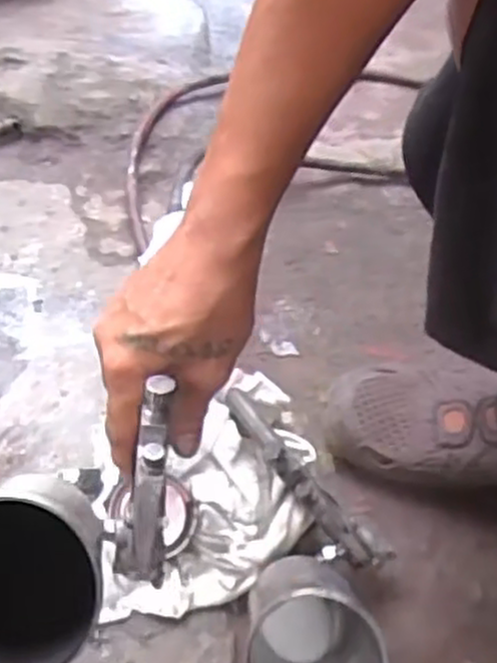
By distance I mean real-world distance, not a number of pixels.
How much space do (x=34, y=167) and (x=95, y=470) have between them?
1.231ft

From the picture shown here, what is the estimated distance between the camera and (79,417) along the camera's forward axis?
2.122ft

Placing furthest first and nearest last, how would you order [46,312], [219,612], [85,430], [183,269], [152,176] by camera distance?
1. [152,176]
2. [46,312]
3. [85,430]
4. [219,612]
5. [183,269]

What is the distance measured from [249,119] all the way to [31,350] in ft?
1.268

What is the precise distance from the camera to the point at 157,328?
0.400 metres

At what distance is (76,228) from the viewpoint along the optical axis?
76.3 cm

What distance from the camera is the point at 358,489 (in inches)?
25.49

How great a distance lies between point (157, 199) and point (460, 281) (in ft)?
1.234

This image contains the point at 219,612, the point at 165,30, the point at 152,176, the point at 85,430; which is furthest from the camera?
the point at 165,30

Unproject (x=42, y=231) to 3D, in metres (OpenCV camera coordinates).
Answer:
(-0.213, -0.103, 0.761)

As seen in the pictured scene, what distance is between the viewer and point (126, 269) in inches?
29.33

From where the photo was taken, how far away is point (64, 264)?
0.737m

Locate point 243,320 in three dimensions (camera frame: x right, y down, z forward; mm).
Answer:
(-4, -6, 408)

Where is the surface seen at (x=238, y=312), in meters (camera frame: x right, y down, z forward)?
(-0.006, -0.010, 0.404)

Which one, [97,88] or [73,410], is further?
[97,88]

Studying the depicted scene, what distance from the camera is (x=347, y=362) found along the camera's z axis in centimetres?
71.7

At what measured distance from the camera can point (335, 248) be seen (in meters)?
0.793

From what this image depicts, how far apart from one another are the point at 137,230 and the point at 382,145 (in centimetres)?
31.1

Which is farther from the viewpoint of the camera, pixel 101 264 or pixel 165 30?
pixel 165 30

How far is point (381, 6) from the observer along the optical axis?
13.71 inches

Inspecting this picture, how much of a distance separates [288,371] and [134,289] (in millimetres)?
305

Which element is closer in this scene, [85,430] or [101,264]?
[85,430]

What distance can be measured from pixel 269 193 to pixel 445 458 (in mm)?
327
